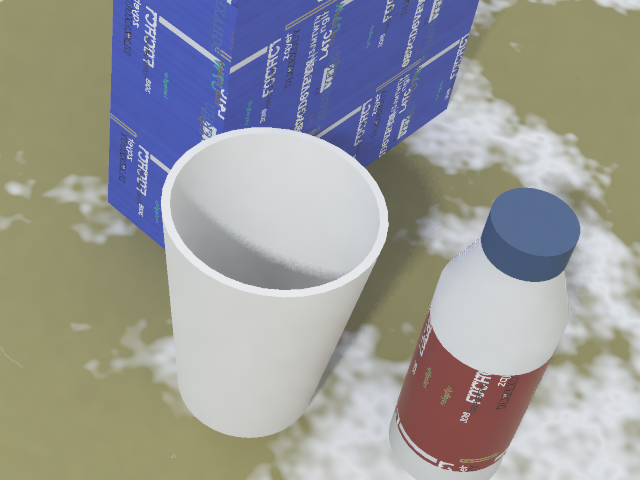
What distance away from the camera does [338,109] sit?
0.54 metres

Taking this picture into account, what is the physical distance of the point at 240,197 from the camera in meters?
0.48

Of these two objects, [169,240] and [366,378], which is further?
[366,378]

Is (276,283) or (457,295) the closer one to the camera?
(457,295)

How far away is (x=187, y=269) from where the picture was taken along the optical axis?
41.9 cm

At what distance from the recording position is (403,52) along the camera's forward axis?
557 mm

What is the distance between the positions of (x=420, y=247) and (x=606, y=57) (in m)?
0.19

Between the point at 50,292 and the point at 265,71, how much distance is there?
5.43 inches

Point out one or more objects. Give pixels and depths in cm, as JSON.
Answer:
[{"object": "cup", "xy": [267, 239], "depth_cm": 49.4}]

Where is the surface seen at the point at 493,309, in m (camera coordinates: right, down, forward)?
(0.058, 0.023, 0.417)

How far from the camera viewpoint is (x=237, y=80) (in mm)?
460

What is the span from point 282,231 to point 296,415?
73 mm

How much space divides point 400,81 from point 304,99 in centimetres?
7.8

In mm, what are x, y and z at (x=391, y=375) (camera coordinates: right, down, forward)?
(30, 57, 525)

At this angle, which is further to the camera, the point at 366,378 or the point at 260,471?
the point at 366,378

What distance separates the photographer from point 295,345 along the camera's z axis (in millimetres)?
439

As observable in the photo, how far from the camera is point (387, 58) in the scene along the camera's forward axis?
548mm

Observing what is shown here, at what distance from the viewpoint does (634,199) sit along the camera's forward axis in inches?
24.26
